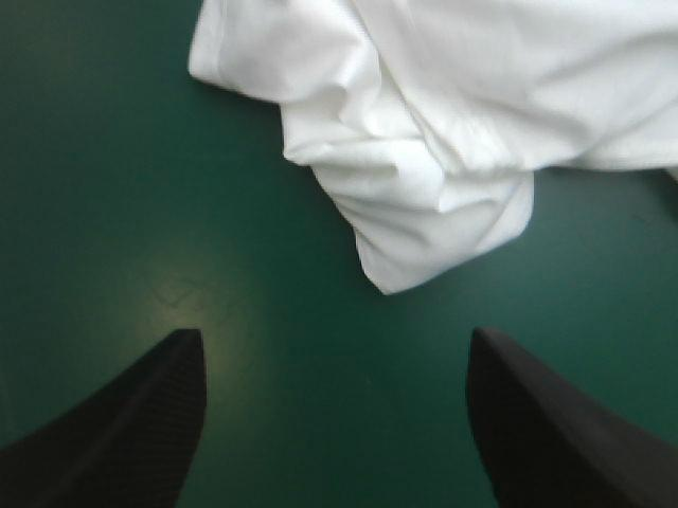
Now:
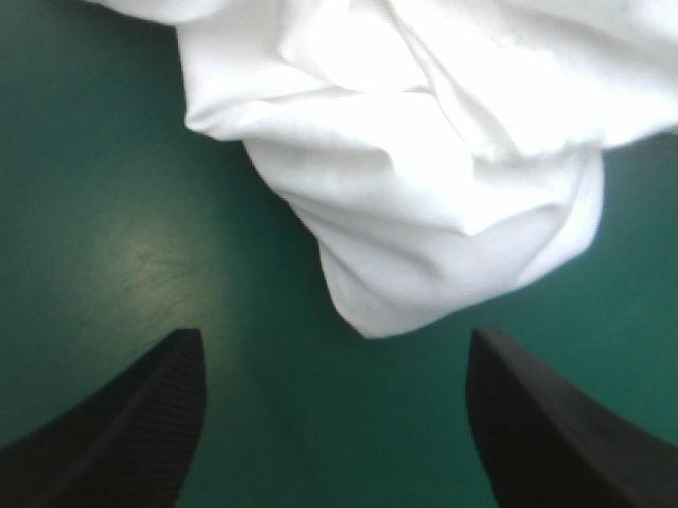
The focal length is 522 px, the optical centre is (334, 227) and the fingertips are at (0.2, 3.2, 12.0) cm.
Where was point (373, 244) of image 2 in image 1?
[388, 226]
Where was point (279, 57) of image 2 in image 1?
[338, 120]
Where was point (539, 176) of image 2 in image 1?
[484, 184]
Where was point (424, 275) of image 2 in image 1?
[419, 245]
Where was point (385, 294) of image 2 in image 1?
[395, 259]
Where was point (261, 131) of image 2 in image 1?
[325, 158]
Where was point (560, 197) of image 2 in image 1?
[495, 196]
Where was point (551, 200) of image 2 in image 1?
[489, 197]
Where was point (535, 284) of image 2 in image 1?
[488, 255]
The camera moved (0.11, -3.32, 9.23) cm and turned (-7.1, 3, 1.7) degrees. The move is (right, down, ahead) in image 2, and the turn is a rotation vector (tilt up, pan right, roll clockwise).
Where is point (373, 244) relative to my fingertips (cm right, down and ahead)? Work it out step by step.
In image 1: (388, 226)
Lens distortion: small
Corrected for the turn = (388, 226) rotated by (7.1, -3, -1.7) degrees = (360, 160)
Disparity in y = 160 - 244 = -84 px
Pixels from centre = 160 - 227 = -67 px
Depth = (focal length * move down - pixels from centre * move ahead) / disparity = (522 * (-3.32) - (-67) * 9.23) / (-84) = (-1733.04 - (-618.41)) / (-84) = -1114.63 / (-84) = 13.3 cm
Right of the camera = (x - centre x) * depth / focal length = (373 - 334) * 13.3 / 522 = 1.0 cm
Down from the camera = (y - centre y) * depth / focal length = (244 - 227) * 13.3 / 522 = 0.4 cm
From the fingertips = (right, down, depth) - fingertips = (1.0, 0.4, 13.3) - (0.2, 3.2, 12.0) = (0.8, -2.8, 1.3) cm
Is that point where the fingertips would close? no
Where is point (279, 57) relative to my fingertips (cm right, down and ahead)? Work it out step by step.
In image 1: (338, 120)
Lens distortion: small
Corrected for the turn = (338, 120) rotated by (7.1, -3, -1.7) degrees = (306, 51)
Disparity in x = 306 - 279 = 27 px
Pixels from centre = 306 - 334 = -28 px
Depth = (focal length * move right - pixels from centre * move ahead) / disparity = (522 * 0.11 - (-28) * 9.23) / 27 = (57.42 - (-258.44)) / 27 = 315.86 / 27 = 11.7 cm
Right of the camera = (x - centre x) * depth / focal length = (279 - 334) * 11.7 / 522 = -1.2 cm
Down from the camera = (y - centre y) * depth / focal length = (57 - 227) * 11.7 / 522 = -3.8 cm
From the fingertips = (right, down, depth) - fingertips = (-1.2, -3.8, 11.7) - (0.2, 3.2, 12.0) = (-1.4, -7.0, -0.3) cm
Is that point where the fingertips would close? no
